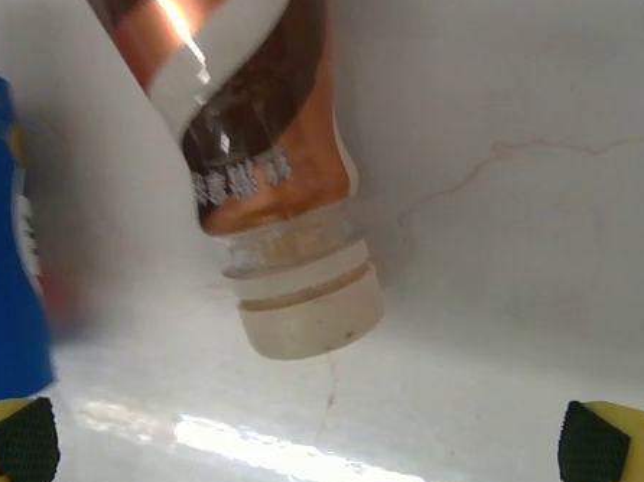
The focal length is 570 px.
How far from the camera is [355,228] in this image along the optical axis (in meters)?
0.14

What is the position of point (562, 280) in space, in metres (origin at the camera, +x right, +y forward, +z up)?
(0.056, 0.135, -0.009)

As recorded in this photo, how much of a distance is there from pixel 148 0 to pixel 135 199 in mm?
67

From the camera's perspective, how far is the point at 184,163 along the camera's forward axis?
0.15 metres

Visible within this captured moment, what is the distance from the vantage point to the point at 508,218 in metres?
0.14

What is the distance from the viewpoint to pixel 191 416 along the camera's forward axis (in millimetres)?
154

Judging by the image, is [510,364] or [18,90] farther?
[18,90]

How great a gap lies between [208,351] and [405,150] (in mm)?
74

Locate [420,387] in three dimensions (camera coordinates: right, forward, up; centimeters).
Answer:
(2.4, 14.3, -3.6)

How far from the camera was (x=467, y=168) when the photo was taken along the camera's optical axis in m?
0.14

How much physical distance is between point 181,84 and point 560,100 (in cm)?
8.7

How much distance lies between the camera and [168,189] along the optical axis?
152 millimetres

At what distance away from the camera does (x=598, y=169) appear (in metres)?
0.13

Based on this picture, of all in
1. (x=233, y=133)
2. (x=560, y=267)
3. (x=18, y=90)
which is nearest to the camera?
(x=233, y=133)

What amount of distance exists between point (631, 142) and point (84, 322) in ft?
0.49

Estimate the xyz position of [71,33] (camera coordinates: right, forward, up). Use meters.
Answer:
(-0.070, 0.154, 0.058)

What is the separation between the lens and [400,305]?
5.61 inches

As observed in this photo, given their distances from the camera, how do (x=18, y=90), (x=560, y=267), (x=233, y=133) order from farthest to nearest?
(x=18, y=90)
(x=560, y=267)
(x=233, y=133)

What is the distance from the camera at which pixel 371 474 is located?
146 mm

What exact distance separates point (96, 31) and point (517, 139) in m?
0.12

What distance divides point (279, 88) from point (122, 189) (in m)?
0.07

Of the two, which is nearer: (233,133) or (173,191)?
(233,133)
